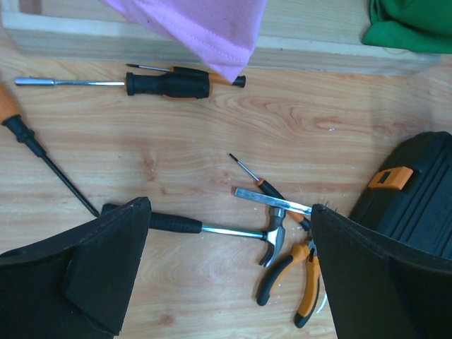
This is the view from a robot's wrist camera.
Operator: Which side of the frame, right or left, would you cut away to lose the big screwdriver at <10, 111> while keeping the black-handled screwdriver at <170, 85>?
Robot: Left
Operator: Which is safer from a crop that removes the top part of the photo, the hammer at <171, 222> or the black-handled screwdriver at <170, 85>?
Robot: The hammer
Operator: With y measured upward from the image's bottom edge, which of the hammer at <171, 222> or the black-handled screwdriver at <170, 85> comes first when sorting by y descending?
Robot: The black-handled screwdriver
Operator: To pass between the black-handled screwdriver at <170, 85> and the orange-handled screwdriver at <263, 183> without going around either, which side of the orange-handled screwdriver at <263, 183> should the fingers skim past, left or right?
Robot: Left
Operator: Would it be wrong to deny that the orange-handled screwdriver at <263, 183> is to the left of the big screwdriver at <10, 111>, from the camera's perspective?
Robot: No
